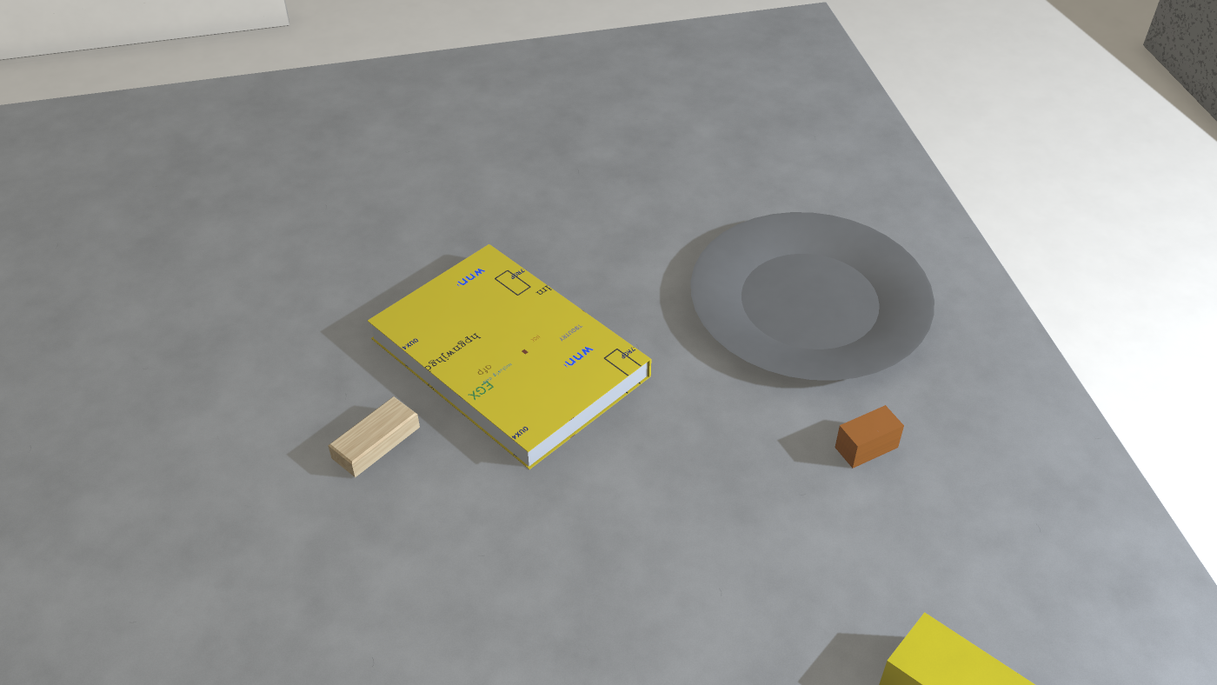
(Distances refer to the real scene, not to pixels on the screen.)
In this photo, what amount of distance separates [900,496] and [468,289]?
1.290ft

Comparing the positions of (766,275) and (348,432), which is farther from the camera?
(766,275)

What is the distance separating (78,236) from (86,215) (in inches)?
1.16

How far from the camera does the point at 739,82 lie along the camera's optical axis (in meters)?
1.274

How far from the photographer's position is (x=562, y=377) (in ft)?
3.128

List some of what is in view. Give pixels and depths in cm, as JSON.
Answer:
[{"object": "book", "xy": [510, 353], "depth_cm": 97.2}, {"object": "block", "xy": [374, 436], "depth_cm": 91.6}]

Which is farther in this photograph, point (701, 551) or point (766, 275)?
point (766, 275)

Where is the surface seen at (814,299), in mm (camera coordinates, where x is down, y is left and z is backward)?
(-37, -178, -1040)

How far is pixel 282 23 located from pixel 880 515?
2123 mm

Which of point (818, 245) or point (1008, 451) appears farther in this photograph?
point (818, 245)

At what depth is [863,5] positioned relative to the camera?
2689 millimetres

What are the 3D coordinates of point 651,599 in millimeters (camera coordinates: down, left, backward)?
(179, -30, -839)

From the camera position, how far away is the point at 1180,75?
246.9 cm

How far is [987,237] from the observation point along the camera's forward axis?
2148 mm

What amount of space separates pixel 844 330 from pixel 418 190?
1.396 feet

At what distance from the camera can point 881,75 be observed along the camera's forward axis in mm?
2501

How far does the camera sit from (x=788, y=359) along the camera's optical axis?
98.1 centimetres

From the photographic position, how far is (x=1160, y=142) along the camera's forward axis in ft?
7.677
